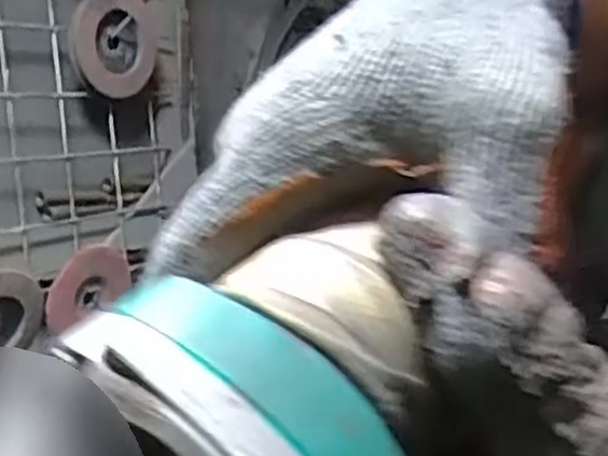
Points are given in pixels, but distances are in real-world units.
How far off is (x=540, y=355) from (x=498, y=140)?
0.05 metres

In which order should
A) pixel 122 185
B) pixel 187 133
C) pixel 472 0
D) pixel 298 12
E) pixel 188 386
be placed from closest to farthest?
pixel 188 386 < pixel 472 0 < pixel 122 185 < pixel 187 133 < pixel 298 12

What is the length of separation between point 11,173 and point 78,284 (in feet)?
0.34

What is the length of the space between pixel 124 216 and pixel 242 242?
549 mm

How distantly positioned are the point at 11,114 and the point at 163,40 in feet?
0.59

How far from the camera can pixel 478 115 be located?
178mm

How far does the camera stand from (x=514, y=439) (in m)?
0.15

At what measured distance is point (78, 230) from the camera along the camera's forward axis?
0.66 metres

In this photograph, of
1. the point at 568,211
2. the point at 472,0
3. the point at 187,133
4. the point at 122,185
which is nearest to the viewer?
the point at 568,211

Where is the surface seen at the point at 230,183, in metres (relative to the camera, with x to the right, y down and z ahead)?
(-0.017, -0.010, 0.187)

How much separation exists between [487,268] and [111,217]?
0.58m

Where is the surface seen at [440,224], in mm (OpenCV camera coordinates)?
(28, -1, 163)

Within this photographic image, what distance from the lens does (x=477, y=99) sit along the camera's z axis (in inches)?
7.06

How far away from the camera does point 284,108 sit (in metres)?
0.19

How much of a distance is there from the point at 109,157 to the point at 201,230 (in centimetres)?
53.3

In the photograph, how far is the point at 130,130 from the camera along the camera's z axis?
0.70m

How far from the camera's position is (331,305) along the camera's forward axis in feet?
0.53

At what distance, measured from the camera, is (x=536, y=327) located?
0.497 feet

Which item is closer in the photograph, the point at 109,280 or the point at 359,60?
the point at 359,60

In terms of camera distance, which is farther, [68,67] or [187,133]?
[187,133]

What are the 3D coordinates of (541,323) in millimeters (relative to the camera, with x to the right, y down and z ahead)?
(45, 18, 152)

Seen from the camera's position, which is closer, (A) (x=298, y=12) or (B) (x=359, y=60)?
(B) (x=359, y=60)

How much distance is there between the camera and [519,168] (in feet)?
0.57
